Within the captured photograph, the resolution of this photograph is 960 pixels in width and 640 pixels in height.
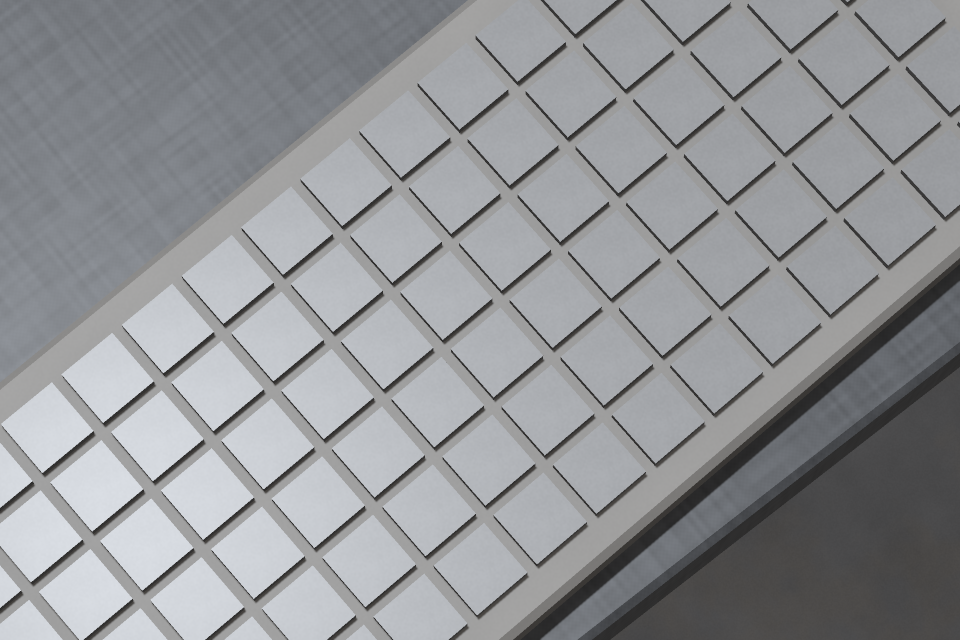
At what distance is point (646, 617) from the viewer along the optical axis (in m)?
1.550

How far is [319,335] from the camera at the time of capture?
925mm

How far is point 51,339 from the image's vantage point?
94.2 centimetres

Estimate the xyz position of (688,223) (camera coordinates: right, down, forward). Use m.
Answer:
(0.051, -0.024, 0.932)

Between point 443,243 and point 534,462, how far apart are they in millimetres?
60

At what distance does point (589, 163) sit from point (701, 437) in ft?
0.243

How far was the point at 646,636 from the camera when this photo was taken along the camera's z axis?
1.548 meters

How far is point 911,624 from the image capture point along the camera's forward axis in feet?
5.082

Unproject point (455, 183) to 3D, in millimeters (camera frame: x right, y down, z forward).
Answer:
(-6, -34, 934)

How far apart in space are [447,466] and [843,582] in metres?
0.656

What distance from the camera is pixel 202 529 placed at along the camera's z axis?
0.913 meters

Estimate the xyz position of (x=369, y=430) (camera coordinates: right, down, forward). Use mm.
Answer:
(-27, 27, 919)

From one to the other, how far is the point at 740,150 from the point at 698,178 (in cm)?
1.2

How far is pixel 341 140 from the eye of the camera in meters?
0.940

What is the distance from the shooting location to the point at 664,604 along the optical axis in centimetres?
155.1

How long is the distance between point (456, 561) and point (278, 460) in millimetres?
50

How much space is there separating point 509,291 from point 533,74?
5.6 cm

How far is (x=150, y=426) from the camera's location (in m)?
0.920
